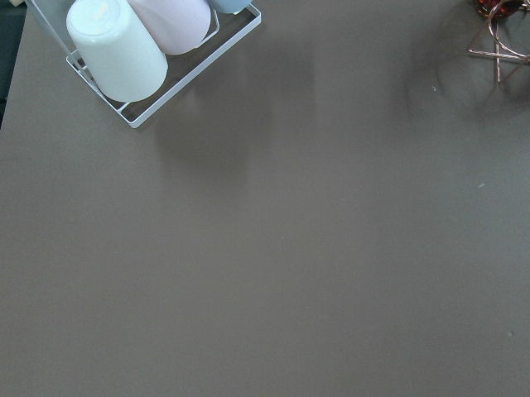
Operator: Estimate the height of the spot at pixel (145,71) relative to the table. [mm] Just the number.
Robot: 111
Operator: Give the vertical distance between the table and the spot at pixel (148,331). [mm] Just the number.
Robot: 0
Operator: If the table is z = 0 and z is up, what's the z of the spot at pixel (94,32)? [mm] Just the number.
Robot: 165
